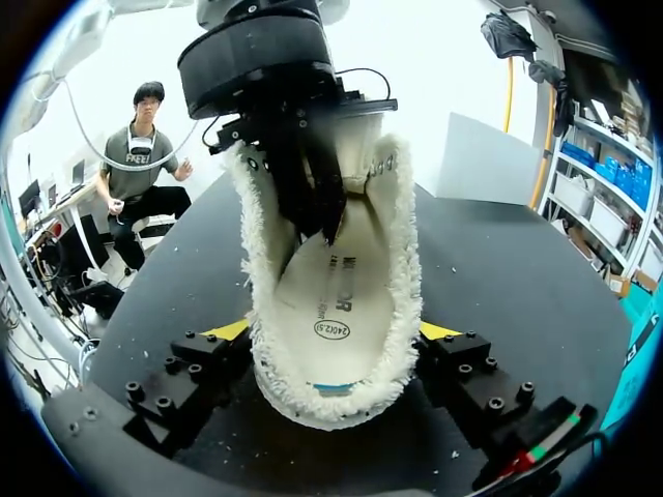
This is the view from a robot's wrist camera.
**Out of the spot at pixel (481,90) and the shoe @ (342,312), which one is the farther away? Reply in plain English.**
Comparing the spot at pixel (481,90) with the shoe @ (342,312), the object at greater depth is the spot at pixel (481,90).

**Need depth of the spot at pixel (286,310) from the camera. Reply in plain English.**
The spot at pixel (286,310) appears at a camera distance of 105 mm.

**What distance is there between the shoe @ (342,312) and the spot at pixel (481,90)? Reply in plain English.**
Straight-line distance, the shoe @ (342,312) to the spot at pixel (481,90): 1888 mm.

